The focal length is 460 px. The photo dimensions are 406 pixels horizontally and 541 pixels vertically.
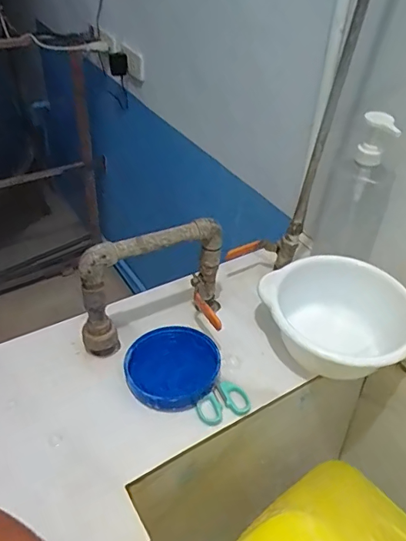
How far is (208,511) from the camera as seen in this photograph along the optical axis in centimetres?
64.3

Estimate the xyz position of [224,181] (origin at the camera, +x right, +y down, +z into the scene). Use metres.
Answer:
(0.052, -0.215, 1.119)

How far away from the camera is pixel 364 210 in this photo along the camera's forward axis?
0.708 meters

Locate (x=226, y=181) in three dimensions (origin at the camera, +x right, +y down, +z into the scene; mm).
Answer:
(56, -211, 1100)

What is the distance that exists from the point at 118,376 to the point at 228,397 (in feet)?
0.507

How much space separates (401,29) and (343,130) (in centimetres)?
15.6

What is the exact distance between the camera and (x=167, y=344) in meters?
0.627

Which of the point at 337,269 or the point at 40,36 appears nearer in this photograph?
the point at 337,269

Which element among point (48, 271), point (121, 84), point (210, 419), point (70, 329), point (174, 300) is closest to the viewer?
point (210, 419)

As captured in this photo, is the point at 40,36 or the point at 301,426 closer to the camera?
the point at 301,426

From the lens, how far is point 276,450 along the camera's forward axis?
66.1 centimetres

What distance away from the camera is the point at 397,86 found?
64.1 centimetres

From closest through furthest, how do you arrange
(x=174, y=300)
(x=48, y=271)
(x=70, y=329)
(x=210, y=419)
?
(x=210, y=419), (x=70, y=329), (x=174, y=300), (x=48, y=271)

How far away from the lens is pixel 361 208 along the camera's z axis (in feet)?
2.309

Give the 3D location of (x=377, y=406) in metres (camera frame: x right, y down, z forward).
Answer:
(0.271, 0.212, 0.696)

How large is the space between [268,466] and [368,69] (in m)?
0.594

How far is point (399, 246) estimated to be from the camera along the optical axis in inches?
27.21

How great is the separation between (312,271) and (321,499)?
36.0cm

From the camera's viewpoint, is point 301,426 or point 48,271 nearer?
point 301,426

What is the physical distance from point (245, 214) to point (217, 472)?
55.7 cm

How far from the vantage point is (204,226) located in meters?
0.607

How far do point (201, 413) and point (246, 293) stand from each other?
0.230m

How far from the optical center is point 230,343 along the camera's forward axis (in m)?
0.675
